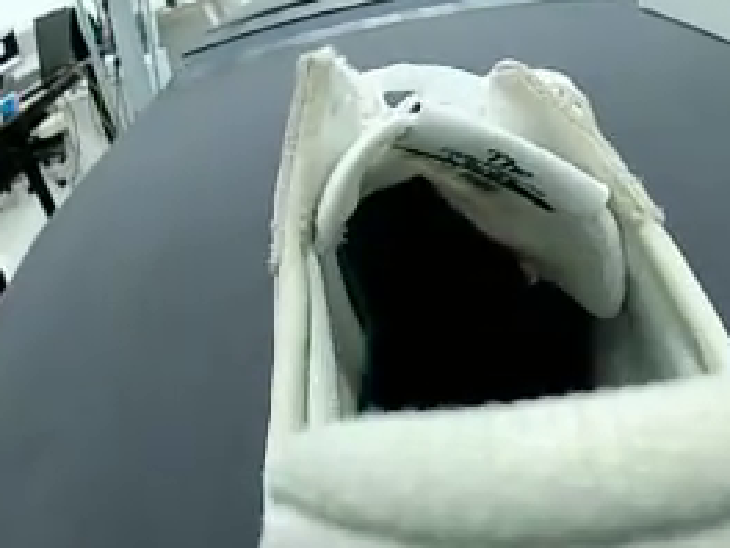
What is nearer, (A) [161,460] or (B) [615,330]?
(B) [615,330]

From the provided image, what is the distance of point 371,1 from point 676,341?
46.67 inches

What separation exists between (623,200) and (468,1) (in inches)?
35.01

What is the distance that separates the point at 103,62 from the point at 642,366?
2277mm

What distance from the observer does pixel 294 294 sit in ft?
0.30

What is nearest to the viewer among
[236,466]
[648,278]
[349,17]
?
[648,278]

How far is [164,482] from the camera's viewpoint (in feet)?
0.64

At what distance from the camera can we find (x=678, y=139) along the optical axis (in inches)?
12.31

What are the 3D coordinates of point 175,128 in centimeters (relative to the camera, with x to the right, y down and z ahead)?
(-21.0, -15.4, 59.0)

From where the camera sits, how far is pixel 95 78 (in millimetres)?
1952

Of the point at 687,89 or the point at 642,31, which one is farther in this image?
the point at 642,31

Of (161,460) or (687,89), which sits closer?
(161,460)

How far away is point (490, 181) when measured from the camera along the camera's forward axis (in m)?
0.10

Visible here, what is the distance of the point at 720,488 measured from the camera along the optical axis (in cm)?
3.7

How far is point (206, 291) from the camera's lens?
11.52 inches

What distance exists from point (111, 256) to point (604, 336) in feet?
1.13

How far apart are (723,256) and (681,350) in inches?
6.74

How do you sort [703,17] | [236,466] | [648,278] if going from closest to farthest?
[648,278]
[236,466]
[703,17]

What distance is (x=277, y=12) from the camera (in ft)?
4.26

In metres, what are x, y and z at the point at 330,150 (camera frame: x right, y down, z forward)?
(-0.007, -0.023, 0.107)

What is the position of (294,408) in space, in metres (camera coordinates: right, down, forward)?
(-0.010, 0.018, 0.078)

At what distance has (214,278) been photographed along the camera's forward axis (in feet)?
0.99

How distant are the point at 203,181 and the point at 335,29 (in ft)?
1.76
